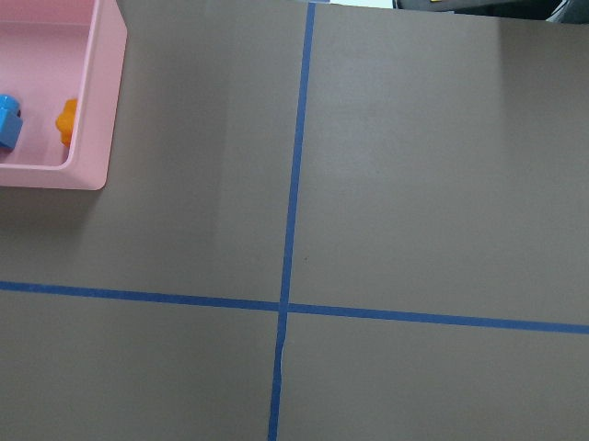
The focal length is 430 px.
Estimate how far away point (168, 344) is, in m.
0.466
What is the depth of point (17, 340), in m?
0.462
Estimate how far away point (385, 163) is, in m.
0.519
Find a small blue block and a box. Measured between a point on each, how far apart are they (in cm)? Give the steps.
Small blue block: pixel (11, 124), depth ~ 49.5 cm
Box: pixel (62, 46), depth ~ 54.1 cm
Difference in the image plane ~ 11.5 cm
Depth difference = 54.1 - 49.5 = 4.6 cm
Straight-line distance = sqrt(difference in the image plane**2 + depth difference**2) = sqrt(11.5**2 + 4.6**2) = 12.4 cm
